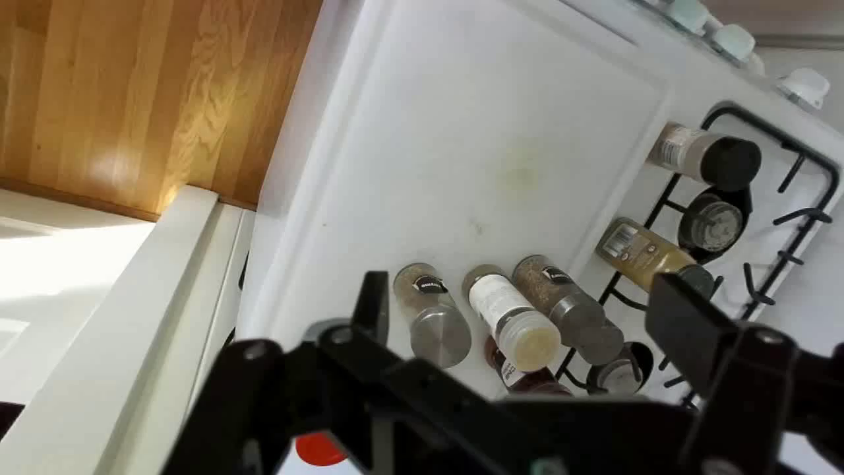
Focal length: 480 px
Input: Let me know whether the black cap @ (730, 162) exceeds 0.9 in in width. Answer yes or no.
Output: Yes.
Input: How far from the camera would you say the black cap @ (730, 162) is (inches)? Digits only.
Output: 16.0
